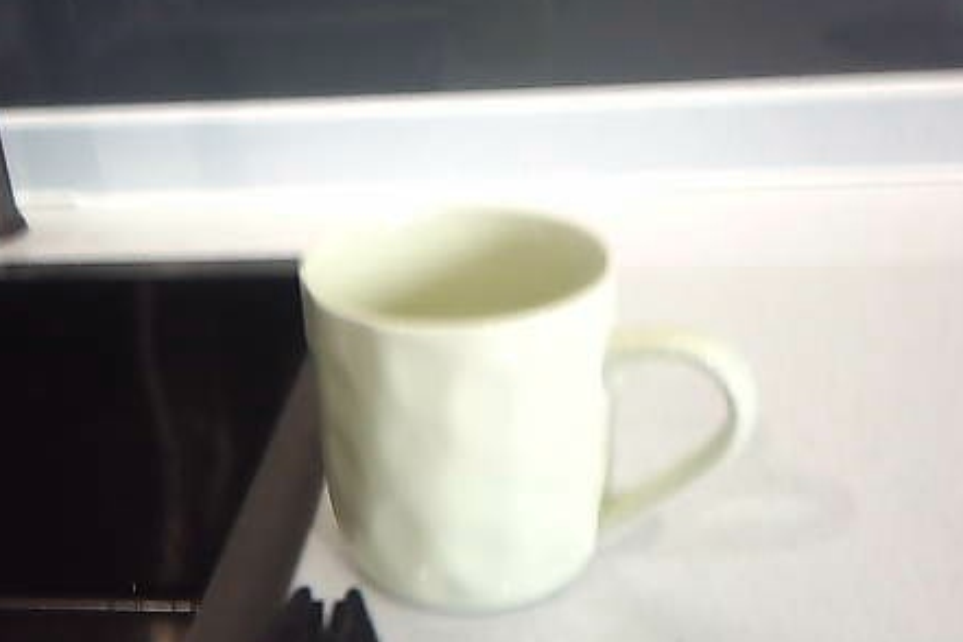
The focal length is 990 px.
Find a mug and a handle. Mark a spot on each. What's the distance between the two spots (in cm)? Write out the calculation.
Mug: pixel (468, 348), depth ~ 24.2 cm
Handle: pixel (634, 346), depth ~ 26.1 cm
Difference in the image plane ~ 4.4 cm
Depth difference = 26.1 - 24.2 = 1.9 cm
Total distance = sqrt(difference in the image plane**2 + depth difference**2) = sqrt(4.4**2 + 1.9**2) = 4.8 cm
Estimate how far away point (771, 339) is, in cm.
41.3
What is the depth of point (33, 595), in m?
0.571
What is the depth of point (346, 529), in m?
0.292
